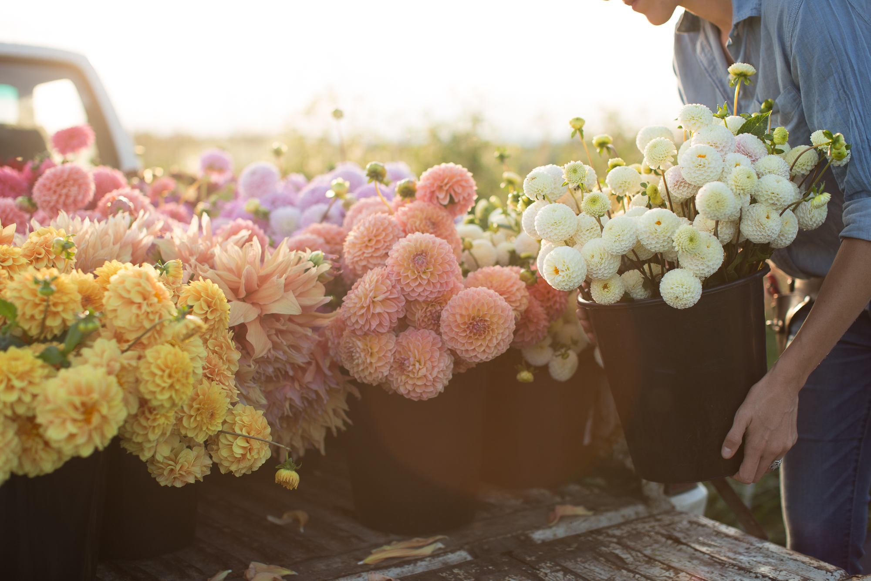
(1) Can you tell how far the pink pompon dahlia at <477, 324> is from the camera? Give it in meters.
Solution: 1.169 m
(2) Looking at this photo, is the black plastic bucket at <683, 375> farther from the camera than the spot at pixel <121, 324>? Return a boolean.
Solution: true
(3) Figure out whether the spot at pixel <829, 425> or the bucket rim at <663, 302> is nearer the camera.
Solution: the bucket rim at <663, 302>
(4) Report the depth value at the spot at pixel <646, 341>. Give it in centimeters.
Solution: 111.6 cm
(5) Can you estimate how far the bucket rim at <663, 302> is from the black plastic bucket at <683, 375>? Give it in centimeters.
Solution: 10.7 cm
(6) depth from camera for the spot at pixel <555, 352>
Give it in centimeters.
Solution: 137.9 cm
